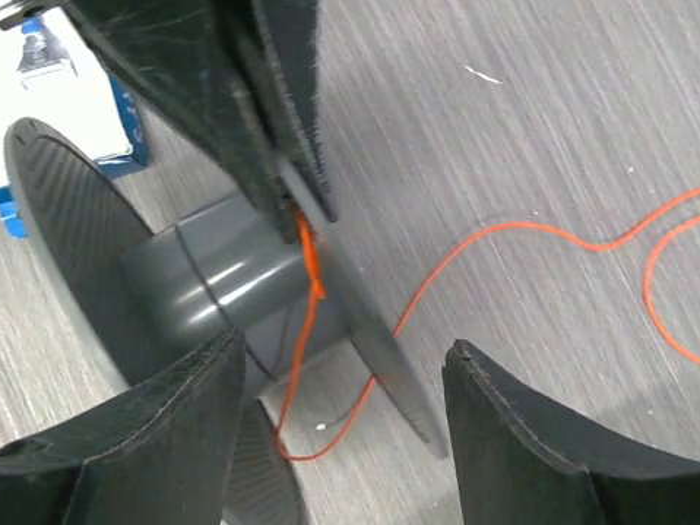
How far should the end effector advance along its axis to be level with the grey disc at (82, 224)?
It's 4.9 cm.
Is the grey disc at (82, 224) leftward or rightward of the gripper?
It's left for the grey disc at (82, 224).
